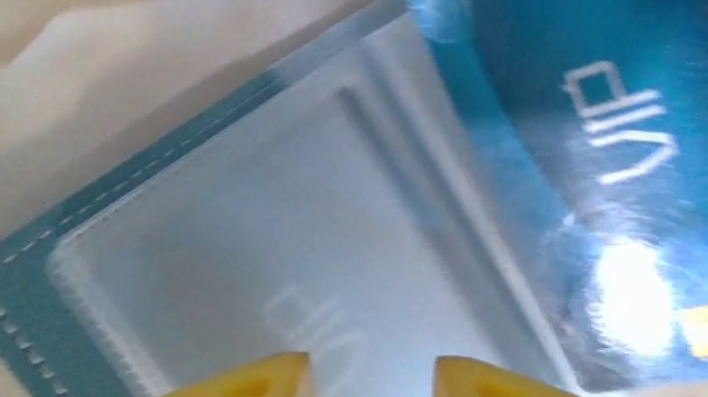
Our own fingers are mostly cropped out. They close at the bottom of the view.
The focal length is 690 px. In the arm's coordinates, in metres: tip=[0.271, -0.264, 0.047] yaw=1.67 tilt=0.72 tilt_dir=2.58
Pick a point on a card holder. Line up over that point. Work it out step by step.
Card holder: at (173, 291)
Where the gripper would land: (304, 355)
Error right in the picture ≈ -0.021 m
Error up in the picture ≈ 0.011 m
Picture right, in the arm's axes = (cos(yaw), sin(yaw)) = (cos(1.67), sin(1.67)) = (-0.099, 0.995)
Picture up, in the arm's axes = (-sin(yaw), cos(yaw)) = (-0.995, -0.099)
Move = error right · picture right + error up · picture up = -0.021 · (-0.099, 0.995) + 0.011 · (-0.995, -0.099) = (-0.009, -0.022) m
New position = tip + move = (0.271, -0.264) + (-0.009, -0.022) = (0.262, -0.286) m
Distance to move = √((-0.009)² + (-0.022)²) = 0.024 m
Lined up before moving (within 0.02 m)? 0.024 ≥ 0.02, so no
